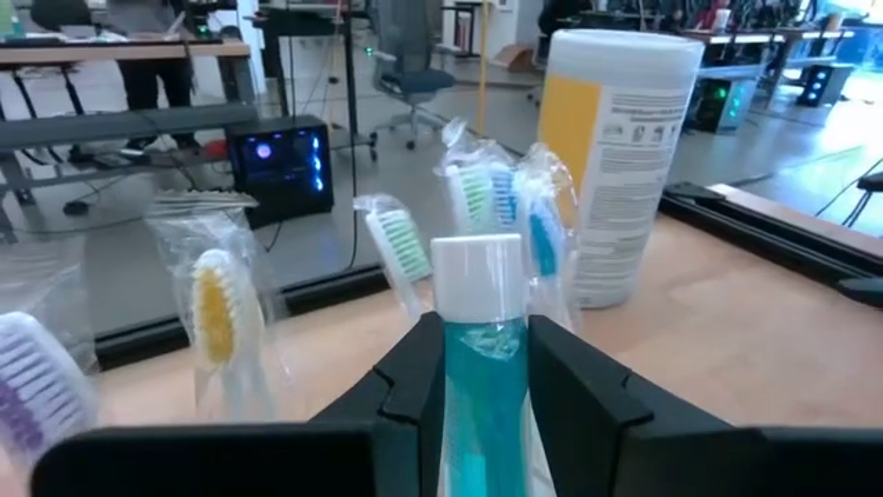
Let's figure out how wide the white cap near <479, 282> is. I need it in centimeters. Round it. Maybe 2 cm.
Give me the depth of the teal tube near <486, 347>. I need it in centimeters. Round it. I'd say 10 cm.
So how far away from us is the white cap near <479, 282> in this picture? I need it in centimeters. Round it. Depth: 10 cm.
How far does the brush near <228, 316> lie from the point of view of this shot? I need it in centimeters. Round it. The camera is 11 cm from the brush near <228, 316>.
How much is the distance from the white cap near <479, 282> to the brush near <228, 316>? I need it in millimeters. Roughly 65 mm.
